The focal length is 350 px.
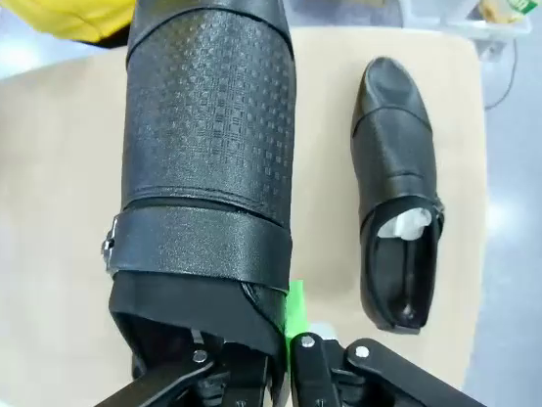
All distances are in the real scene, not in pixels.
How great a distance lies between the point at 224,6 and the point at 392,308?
0.28 meters

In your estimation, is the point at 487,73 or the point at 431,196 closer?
the point at 431,196

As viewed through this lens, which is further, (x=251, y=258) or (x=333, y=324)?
(x=333, y=324)

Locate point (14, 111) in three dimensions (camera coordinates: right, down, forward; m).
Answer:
(-0.395, -0.142, 0.433)

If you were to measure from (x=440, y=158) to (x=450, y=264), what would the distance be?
118 mm

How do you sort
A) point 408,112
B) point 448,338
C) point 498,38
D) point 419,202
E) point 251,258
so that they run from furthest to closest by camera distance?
point 498,38, point 448,338, point 408,112, point 419,202, point 251,258

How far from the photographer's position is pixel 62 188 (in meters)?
0.42

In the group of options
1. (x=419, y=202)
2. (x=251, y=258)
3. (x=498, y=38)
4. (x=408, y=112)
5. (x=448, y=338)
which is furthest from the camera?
(x=498, y=38)

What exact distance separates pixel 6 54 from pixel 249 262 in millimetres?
2080

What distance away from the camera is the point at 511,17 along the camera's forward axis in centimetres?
95.3

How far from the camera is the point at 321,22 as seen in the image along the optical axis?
120.4 centimetres

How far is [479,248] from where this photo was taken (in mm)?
351

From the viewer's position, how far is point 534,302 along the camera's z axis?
44.74 inches

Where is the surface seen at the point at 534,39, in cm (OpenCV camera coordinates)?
(112.9, -70.5, 110.6)

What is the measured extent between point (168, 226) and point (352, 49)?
34.1 centimetres

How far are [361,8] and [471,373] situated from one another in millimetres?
1512

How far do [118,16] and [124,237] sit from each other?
1.861 ft

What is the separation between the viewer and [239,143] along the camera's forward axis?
10.7 cm

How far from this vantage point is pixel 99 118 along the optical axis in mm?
410

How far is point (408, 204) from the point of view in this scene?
0.882 ft

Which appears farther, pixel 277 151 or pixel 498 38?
pixel 498 38

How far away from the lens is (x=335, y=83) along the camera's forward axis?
0.37 meters

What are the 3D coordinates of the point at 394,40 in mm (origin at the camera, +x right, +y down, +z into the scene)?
(139, -184, 357)
